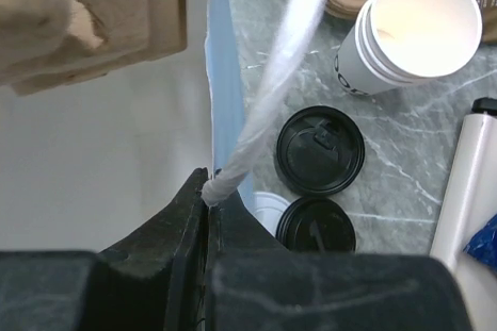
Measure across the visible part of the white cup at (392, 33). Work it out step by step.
Real size ≈ 12.2 cm
Edge pixels: (338, 51), (477, 7)
Apparent size = √((477 - 338)² + (51 - 7)²) = 146 px
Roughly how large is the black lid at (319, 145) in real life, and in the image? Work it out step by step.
Real size ≈ 9.2 cm
Edge pixels: (319, 106), (319, 195)
Apparent size = 195 - 106 = 89 px
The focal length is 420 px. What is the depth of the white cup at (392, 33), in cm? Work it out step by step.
Depth = focal length × real size / apparent size = 420 × 12.2 / 146 = 35.1 cm
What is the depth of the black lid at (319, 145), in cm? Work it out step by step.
Depth = focal length × real size / apparent size = 420 × 9.2 / 89 = 43.4 cm
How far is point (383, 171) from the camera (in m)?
0.453
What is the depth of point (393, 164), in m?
0.454
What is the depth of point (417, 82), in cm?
33.7
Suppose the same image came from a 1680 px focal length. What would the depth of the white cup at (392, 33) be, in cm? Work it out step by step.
Depth = focal length × real size / apparent size = 1680 × 12.2 / 146 = 140.4 cm
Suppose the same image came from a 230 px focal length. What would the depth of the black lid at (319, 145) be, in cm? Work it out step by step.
Depth = focal length × real size / apparent size = 230 × 9.2 / 89 = 23.8 cm
